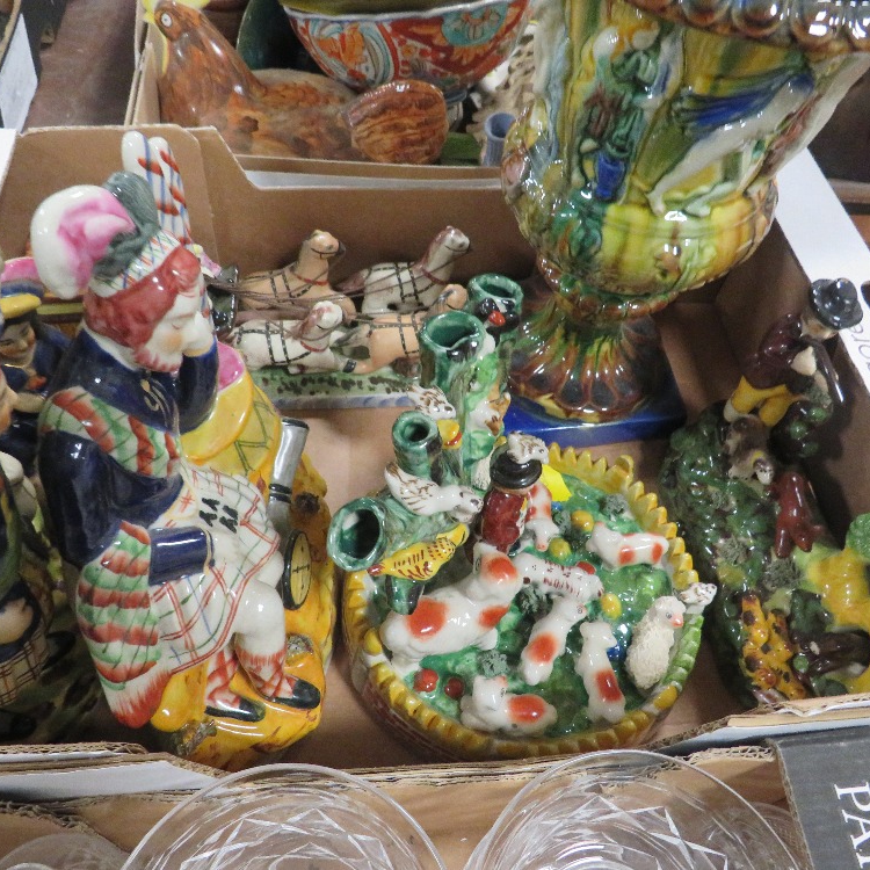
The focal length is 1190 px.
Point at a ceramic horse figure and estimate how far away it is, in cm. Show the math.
Pixel: (408, 277)
Opposite edges: (361, 303), (469, 246)
Apparent span = √((469 - 361)² + (303 - 246)²) = 122 px
True span ≈ 8.0 cm
Depth = focal length × true span / apparent span = 1190 × 8.0 / 122 = 78.0 cm
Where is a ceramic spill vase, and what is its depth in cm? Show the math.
Pixel: (507, 573)
Opposite edges: (423, 330), (577, 751)
Apparent span = √((577 - 423)² + (751 - 330)²) = 448 px
True span ≈ 22.7 cm
Depth = focal length × true span / apparent span = 1190 × 22.7 / 448 = 60.3 cm
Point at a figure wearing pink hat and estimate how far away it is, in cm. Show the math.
Pixel: (138, 475)
Opposite edges: (87, 187), (208, 711)
Apparent span = √((208 - 87)² + (711 - 187)²) = 538 px
True span ≈ 22.0 cm
Depth = focal length × true span / apparent span = 1190 × 22.0 / 538 = 48.7 cm
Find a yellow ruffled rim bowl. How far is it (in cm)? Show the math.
Pixel: (505, 747)
Opposite edges: (379, 716), (689, 563)
Apparent span = √((689 - 379)² + (716 - 563)²) = 346 px
True span ≈ 17.5 cm
Depth = focal length × true span / apparent span = 1190 × 17.5 / 346 = 60.2 cm
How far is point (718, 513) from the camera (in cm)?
68.1
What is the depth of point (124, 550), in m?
0.483
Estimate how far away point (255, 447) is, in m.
0.610
